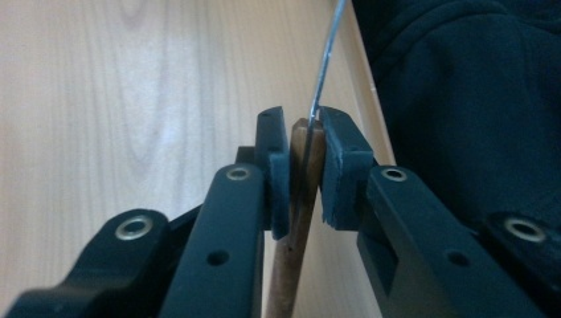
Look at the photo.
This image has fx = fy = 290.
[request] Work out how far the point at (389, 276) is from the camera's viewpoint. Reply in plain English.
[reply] 0.070 m from the camera.
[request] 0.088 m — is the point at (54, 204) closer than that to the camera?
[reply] no
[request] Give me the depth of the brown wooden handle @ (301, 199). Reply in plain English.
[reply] Approximately 0.093 m.
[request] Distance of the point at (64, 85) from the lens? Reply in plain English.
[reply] 0.178 m or so.
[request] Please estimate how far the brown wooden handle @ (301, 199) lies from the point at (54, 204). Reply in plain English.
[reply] About 0.151 m.
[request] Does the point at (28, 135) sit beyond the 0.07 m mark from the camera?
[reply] yes
